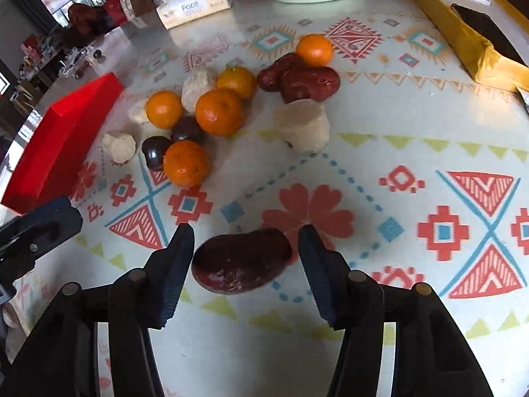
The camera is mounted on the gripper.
From the camera's point of view, which is nearer: the tangerine @ (219, 106) or the dark red date @ (229, 264)?
Answer:
I'd say the dark red date.
Does the width of the tangerine @ (219, 106) exceed 1 centimeter?
Answer:
yes
Roughly how far is the tangerine @ (219, 106) from the dark red date @ (229, 264) in the actual scene?
Answer:
~10.7 centimeters
